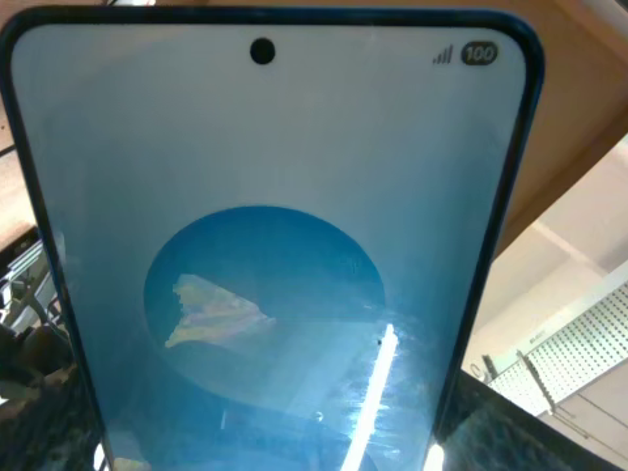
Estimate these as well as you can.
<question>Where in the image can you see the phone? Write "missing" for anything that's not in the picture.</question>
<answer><266, 262></answer>
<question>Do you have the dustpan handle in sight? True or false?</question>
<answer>false</answer>
